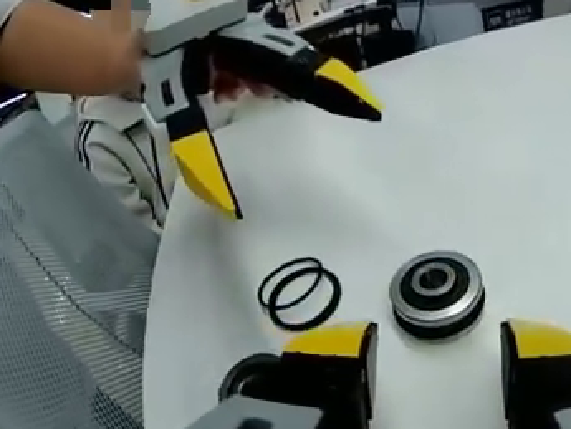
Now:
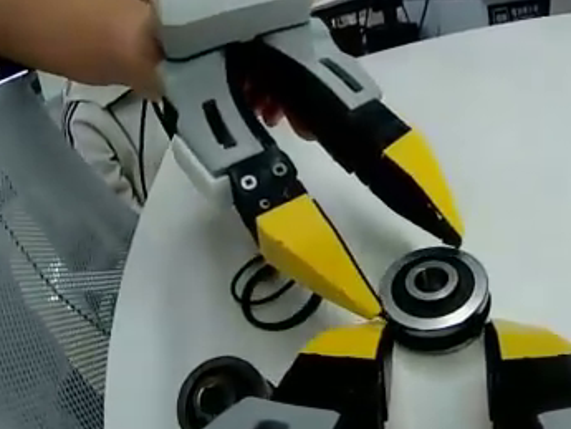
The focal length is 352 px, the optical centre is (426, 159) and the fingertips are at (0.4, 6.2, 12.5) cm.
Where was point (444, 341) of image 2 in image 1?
[445, 331]
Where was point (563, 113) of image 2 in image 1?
[553, 120]
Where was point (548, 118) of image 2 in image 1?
[539, 126]
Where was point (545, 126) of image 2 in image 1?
[536, 134]
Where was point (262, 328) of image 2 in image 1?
[288, 329]
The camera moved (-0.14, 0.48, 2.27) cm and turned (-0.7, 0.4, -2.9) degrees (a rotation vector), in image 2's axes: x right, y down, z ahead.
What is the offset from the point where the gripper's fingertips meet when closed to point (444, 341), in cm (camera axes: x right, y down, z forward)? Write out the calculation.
In image 1: (445, 331)
Lens distortion: too large to triangulate
Depth ≈ 11.2 cm
Right of the camera ≈ 0.6 cm
Down from the camera ≈ 6.4 cm
Offset = (right, down, depth) - fingertips = (0.6, 6.4, 11.2) - (0.4, 6.2, 12.5) = (0.2, 0.2, -1.3) cm
Between the fingers? yes
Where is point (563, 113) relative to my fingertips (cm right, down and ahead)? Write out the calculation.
In image 1: (553, 120)
Lens distortion: too large to triangulate
Depth ≈ 28.2 cm
Right of the camera ≈ 11.7 cm
Down from the camera ≈ -3.9 cm
Offset = (right, down, depth) - fingertips = (11.7, -3.9, 28.2) - (0.4, 6.2, 12.5) = (11.3, -10.1, 15.7) cm
Between the fingers? no
